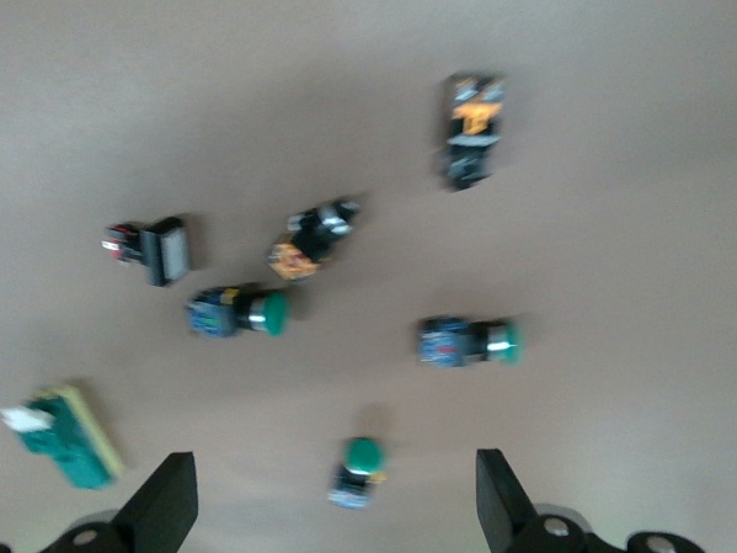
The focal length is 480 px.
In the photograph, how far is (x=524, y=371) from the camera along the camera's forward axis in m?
0.434

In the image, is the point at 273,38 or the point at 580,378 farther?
the point at 580,378

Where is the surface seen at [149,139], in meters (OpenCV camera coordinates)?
(-0.169, -0.105, 0.367)

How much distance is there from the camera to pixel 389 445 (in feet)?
1.604

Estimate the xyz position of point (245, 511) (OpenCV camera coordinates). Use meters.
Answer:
(-0.146, 0.280, 0.559)

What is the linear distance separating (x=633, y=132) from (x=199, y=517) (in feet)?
1.986

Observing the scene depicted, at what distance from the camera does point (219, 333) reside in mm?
408

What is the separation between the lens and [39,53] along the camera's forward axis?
13.59 inches

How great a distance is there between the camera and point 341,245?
393 millimetres

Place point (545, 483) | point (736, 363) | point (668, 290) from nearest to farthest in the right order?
point (668, 290) < point (736, 363) < point (545, 483)

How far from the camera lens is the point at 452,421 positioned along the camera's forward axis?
46.8cm

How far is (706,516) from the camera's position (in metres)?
0.498

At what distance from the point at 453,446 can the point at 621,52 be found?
1.220ft

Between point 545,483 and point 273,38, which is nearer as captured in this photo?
point 273,38

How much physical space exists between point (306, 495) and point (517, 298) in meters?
0.331

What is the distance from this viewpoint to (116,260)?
1.369 feet

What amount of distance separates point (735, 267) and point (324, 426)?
388mm

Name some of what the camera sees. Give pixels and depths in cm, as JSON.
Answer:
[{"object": "switch", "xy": [63, 435], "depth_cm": 47.1}]
